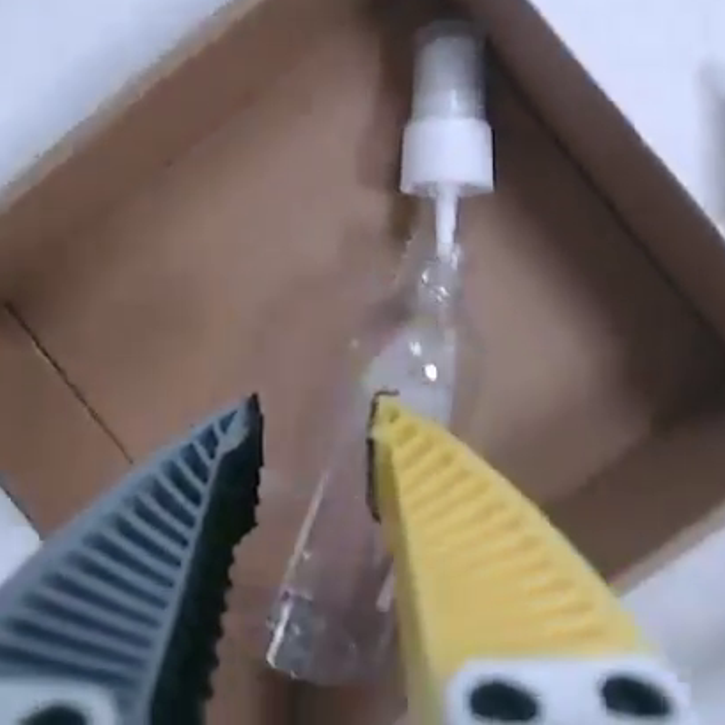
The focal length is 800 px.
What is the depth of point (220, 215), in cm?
24.1
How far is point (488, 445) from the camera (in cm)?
23.5
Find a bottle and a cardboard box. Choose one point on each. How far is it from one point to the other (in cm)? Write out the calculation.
Bottle: at (415, 351), depth ~ 22.4 cm
Cardboard box: at (171, 268), depth ~ 24.3 cm
Difference in the image plane ~ 7.6 cm
Depth difference = 24.3 - 22.4 = 1.9 cm
Straight-line distance = sqrt(difference in the image plane**2 + depth difference**2) = sqrt(7.6**2 + 1.9**2) = 7.8 cm
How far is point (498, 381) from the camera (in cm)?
23.4
